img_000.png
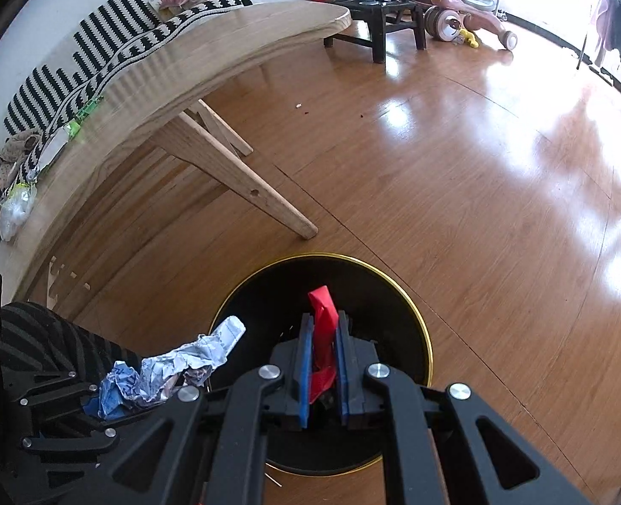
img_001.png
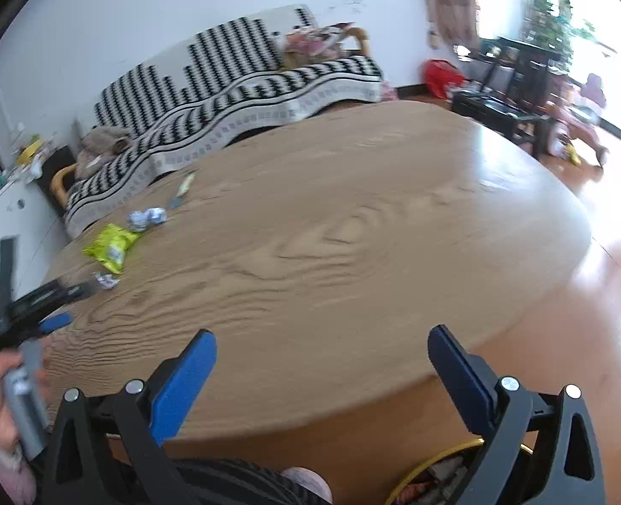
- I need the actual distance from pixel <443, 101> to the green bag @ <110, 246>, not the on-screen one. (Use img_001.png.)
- approx 226.9 cm
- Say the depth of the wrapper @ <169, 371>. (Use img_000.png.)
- Roughly 14.2 cm.
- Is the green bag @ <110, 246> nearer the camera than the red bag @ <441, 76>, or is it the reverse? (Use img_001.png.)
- That would be the green bag.
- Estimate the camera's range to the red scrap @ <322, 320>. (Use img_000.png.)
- I'd estimate 10.8 cm.
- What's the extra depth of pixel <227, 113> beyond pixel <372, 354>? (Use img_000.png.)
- Roughly 86.1 cm.
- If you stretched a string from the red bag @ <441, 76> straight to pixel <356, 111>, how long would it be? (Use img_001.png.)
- Straight line: 188.0 cm.
